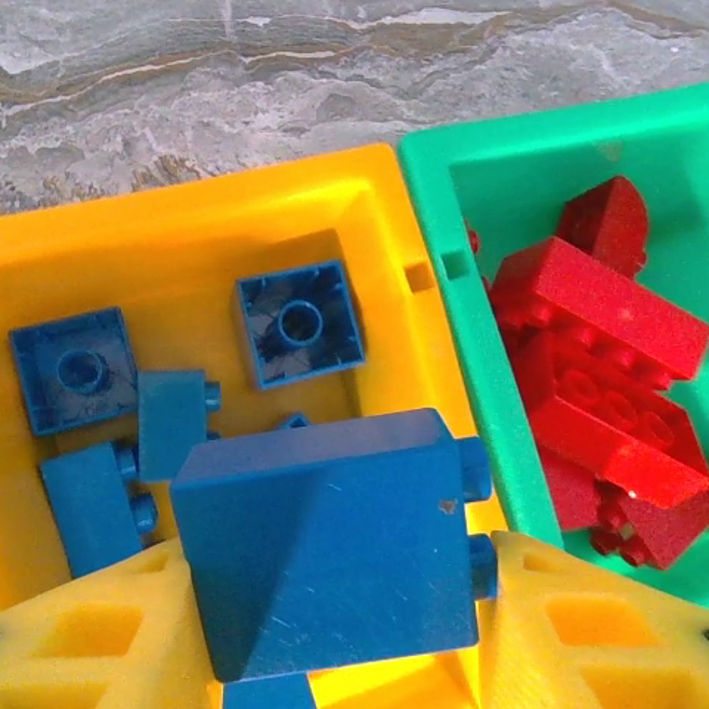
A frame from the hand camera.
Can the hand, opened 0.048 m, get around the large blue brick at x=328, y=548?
Yes.
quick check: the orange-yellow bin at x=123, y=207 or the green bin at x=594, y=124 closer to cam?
Pretty sure it's the orange-yellow bin.
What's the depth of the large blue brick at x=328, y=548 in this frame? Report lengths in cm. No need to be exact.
Roughly 8 cm from the viewpoint.
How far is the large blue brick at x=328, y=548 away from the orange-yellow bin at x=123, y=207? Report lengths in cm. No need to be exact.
It comes to 9 cm.
